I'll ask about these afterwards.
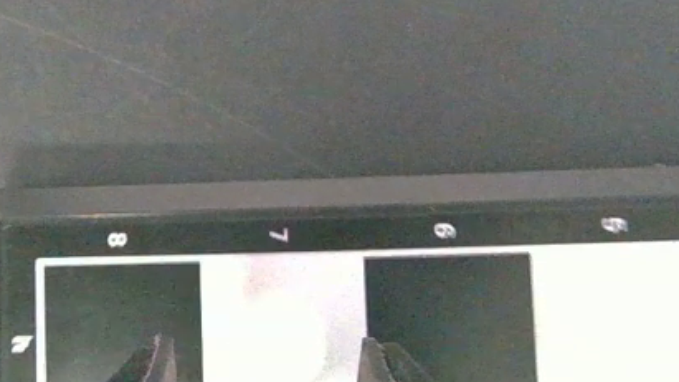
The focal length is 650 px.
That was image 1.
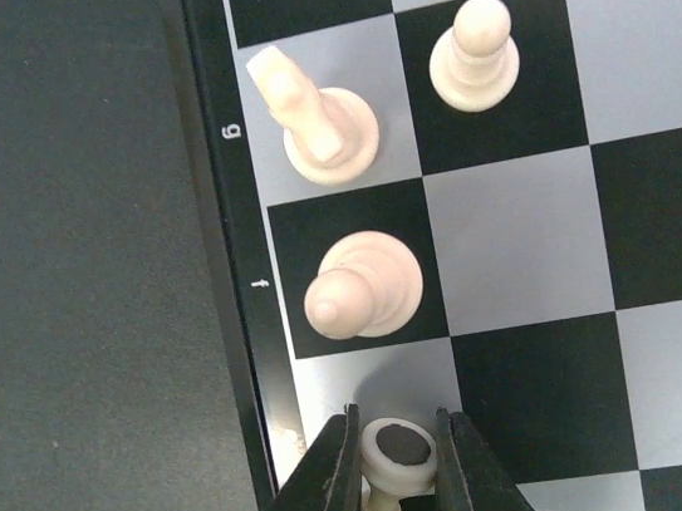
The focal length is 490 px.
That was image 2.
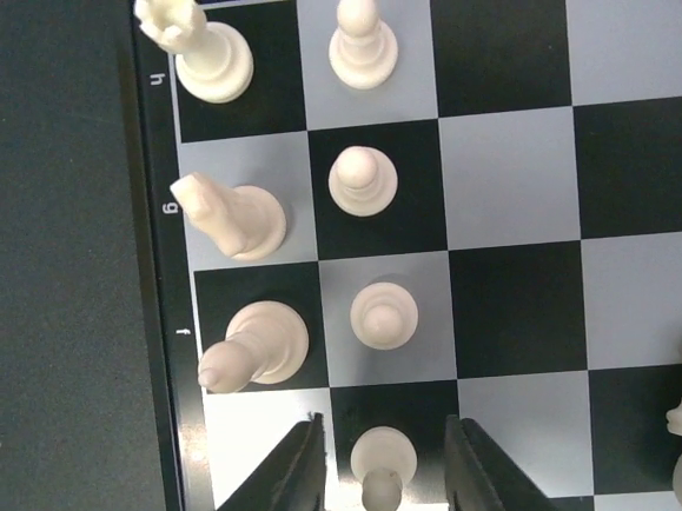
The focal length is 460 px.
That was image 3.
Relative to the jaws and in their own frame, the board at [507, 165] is 2.8 centimetres to the right, 4.9 centimetres up and 3.9 centimetres forward.
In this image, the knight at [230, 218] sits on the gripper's left.
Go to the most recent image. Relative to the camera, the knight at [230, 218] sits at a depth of 8.8 centimetres.
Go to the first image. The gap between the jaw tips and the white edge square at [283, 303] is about 2.9 centimetres.
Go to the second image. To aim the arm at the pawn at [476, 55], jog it 1.1 centimetres to the right and 6.8 centimetres up.
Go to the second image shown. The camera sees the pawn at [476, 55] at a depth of 7.4 centimetres.
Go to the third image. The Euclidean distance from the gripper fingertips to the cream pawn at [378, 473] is 0.8 centimetres.
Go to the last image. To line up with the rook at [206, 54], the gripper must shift left.
